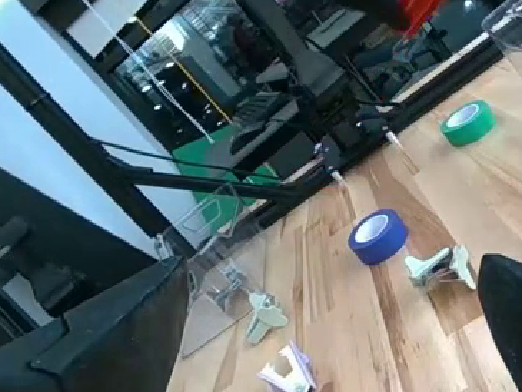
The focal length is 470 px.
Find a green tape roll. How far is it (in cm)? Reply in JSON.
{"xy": [468, 123], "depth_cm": 54.9}
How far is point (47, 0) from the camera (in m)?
3.372
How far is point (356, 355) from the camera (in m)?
0.393
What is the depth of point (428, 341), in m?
0.352
